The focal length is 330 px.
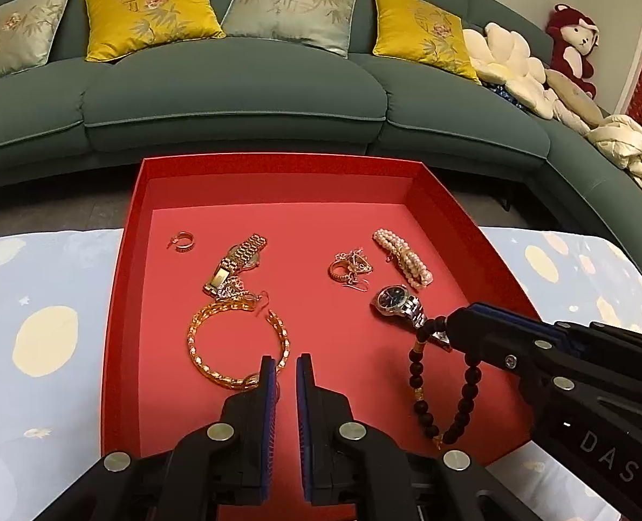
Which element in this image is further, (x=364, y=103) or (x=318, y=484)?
(x=364, y=103)

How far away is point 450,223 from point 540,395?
8.00 inches

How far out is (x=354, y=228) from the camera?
0.277m

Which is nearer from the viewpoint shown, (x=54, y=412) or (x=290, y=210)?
(x=54, y=412)

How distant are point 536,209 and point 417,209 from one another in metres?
1.319

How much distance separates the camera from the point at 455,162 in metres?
0.903

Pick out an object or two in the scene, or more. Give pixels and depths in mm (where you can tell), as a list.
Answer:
- dark bead bracelet [442,397]
- green sofa [233,100]: 623 mm

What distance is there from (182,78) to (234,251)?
1.917 ft

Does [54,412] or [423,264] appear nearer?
[54,412]

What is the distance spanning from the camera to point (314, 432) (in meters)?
0.076

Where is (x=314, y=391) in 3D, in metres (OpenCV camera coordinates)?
(-0.001, 0.039, 0.094)

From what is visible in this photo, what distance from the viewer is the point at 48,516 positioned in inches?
1.34

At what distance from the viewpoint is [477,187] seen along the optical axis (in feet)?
4.146

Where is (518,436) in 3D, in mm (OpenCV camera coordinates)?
(132, 110, 168)

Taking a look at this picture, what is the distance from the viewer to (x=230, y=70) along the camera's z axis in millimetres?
638

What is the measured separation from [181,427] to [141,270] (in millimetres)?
104

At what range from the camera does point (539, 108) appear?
1.026 metres

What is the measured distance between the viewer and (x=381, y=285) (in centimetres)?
23.8
